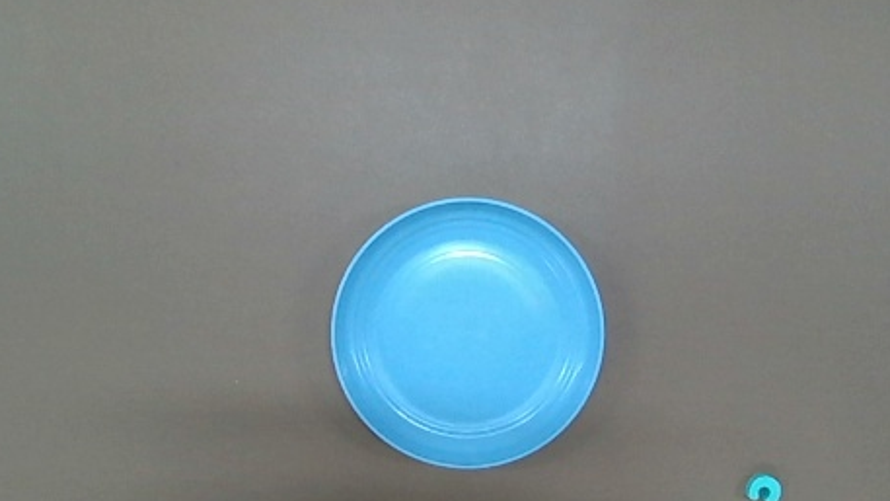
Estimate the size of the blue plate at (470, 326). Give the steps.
True size: about 19.7 cm
Opposite edges: (332, 333), (602, 333)
Size in pixels = 602 - 332 = 270 px
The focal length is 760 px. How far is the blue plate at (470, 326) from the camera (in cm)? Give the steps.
Depth = focal length * true size / size in pixels = 760 * 19.7 / 270 = 55.5 cm
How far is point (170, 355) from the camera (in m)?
0.572
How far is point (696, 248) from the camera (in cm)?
56.9
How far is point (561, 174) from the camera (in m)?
0.564
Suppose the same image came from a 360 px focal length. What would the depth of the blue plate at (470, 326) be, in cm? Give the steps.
Depth = focal length * true size / size in pixels = 360 * 19.7 / 270 = 26.3 cm
